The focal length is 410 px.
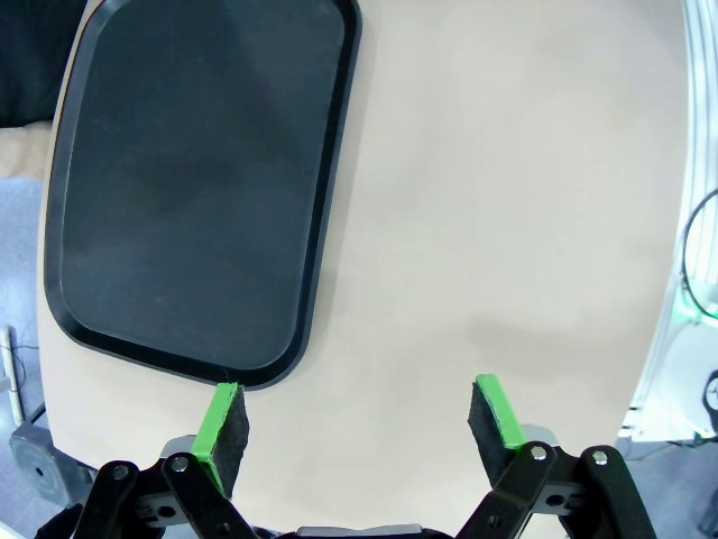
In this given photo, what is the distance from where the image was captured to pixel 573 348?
0.309 meters

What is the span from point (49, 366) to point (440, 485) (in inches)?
16.31

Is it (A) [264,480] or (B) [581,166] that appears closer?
(B) [581,166]

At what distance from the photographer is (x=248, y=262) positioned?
307mm

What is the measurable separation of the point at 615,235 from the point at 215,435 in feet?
1.072

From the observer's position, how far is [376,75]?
283 mm

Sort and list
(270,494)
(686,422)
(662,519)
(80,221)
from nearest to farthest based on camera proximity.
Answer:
1. (80,221)
2. (270,494)
3. (686,422)
4. (662,519)

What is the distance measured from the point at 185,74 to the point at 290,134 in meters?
0.109

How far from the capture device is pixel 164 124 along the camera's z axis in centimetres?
29.3

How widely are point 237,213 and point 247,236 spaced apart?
0.063 feet

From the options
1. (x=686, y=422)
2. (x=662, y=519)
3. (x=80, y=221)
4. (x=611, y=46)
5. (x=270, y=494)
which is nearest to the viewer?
(x=611, y=46)

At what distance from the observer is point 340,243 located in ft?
0.999

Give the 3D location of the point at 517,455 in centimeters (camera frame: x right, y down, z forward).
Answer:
(4.0, 4.4, 8.9)

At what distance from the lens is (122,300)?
31.8 centimetres

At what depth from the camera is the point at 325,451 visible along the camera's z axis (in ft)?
1.091

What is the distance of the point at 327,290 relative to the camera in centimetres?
31.0

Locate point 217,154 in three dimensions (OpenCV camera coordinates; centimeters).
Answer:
(-11.0, -9.6, 29.5)

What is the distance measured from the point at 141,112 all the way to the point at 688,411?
748 mm

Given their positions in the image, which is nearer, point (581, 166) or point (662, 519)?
point (581, 166)

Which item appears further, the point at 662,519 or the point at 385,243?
the point at 662,519

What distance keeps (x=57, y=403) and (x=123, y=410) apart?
0.100 metres

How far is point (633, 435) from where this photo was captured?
45.8cm

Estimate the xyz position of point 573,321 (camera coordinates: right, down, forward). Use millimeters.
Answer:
(180, 37, 305)
